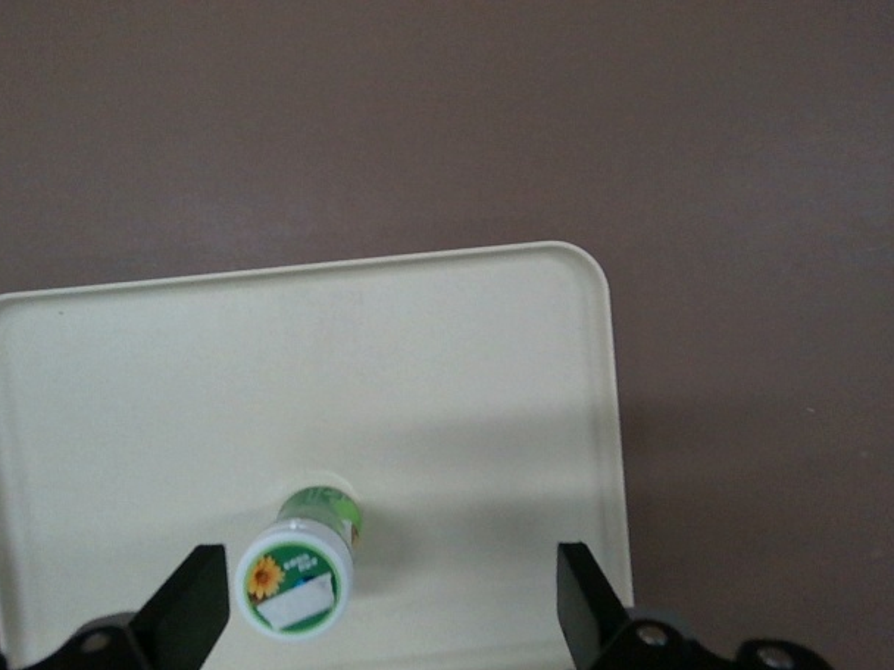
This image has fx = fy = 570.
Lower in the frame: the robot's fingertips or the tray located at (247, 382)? The robot's fingertips.
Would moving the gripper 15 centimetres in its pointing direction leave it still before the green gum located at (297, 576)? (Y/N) N.
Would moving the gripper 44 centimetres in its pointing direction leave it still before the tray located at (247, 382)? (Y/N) N.
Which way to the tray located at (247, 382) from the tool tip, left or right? left
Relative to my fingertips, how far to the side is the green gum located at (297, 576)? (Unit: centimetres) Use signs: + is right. -5.4
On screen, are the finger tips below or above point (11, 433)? Below.
